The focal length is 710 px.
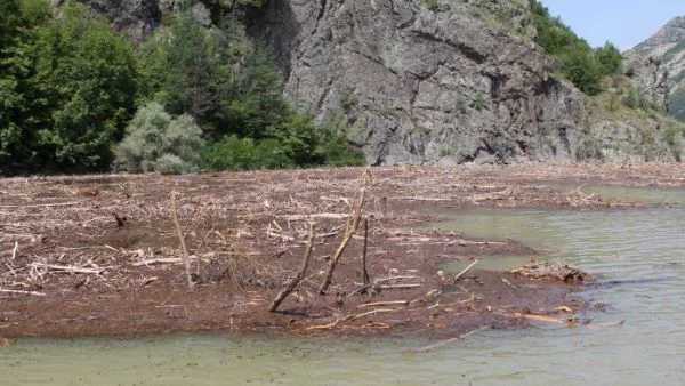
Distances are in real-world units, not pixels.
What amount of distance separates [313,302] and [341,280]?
1.33 metres

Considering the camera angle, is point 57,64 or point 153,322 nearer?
point 153,322

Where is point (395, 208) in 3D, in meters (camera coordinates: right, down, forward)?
(1.65, 0.48, 22.05)

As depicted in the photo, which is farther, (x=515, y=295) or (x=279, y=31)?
(x=279, y=31)

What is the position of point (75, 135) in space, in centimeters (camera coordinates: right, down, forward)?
(-1547, -334, 4122)

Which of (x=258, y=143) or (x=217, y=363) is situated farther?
(x=258, y=143)

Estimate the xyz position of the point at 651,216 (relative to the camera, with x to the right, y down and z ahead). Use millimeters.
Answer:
(9122, 691, 20984)

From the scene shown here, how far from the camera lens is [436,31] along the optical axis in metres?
70.4

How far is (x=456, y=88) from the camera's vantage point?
6975 cm

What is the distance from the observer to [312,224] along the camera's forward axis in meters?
8.69

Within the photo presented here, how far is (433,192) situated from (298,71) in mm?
41039

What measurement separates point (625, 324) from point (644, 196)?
21294 mm

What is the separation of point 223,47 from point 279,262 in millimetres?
50129

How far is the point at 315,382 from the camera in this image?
6.64 metres

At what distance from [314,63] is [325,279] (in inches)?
2320

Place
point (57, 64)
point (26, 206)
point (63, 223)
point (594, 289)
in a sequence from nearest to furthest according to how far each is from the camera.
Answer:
point (594, 289) < point (63, 223) < point (26, 206) < point (57, 64)

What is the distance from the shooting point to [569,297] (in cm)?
998

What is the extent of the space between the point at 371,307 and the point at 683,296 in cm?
447

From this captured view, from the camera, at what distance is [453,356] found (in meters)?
7.31

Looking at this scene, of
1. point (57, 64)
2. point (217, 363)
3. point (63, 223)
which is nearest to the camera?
point (217, 363)

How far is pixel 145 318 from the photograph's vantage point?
8.76 m

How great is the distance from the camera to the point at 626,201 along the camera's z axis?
2534 cm

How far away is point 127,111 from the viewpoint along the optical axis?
4578 cm
